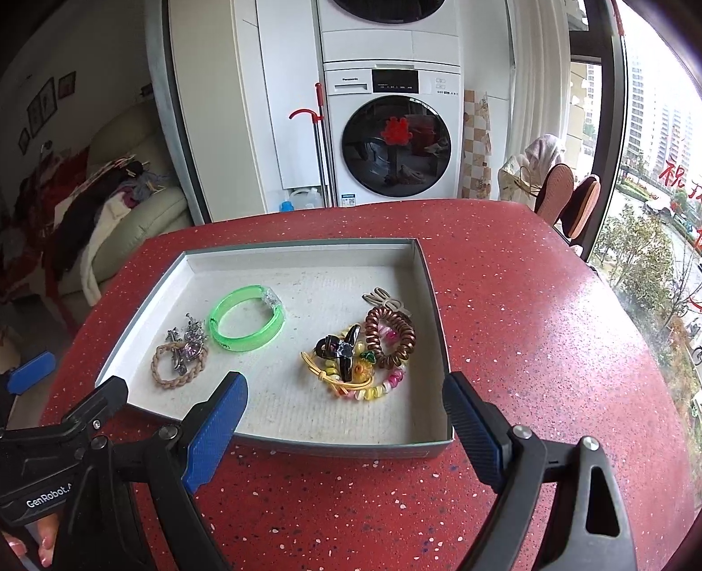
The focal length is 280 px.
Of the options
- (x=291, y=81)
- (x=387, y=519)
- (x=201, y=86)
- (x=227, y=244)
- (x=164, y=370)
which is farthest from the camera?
(x=291, y=81)

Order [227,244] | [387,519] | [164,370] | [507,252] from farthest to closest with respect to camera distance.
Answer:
[227,244] > [507,252] > [164,370] > [387,519]

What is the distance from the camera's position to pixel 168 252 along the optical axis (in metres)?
0.392

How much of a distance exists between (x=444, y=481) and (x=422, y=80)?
1269 mm

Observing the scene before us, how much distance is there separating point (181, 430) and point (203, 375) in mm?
158

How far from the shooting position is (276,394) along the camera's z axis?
188 mm

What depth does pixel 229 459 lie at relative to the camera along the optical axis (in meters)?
0.150

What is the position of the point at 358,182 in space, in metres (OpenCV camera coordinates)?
(0.035, -0.480, 1.220)

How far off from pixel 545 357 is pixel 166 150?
1.566 meters

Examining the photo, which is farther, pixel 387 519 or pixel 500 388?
pixel 500 388

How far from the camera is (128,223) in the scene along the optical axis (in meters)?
0.719

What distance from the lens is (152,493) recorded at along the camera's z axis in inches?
1.50

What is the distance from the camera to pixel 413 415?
171 millimetres

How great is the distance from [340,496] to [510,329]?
0.664 feet

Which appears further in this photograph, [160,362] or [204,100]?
[204,100]

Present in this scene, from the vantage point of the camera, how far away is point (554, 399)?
16.3 centimetres

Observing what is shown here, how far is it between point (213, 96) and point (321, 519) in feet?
3.612

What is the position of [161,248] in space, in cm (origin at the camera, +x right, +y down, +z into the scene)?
(-34.1, -7.2, 40.8)

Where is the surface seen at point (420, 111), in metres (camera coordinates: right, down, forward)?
(0.302, -0.752, 0.985)

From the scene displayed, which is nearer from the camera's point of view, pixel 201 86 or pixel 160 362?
pixel 160 362

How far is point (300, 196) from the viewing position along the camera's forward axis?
129.5 centimetres

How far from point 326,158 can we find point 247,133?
1.047 ft

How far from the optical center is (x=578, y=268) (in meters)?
0.284
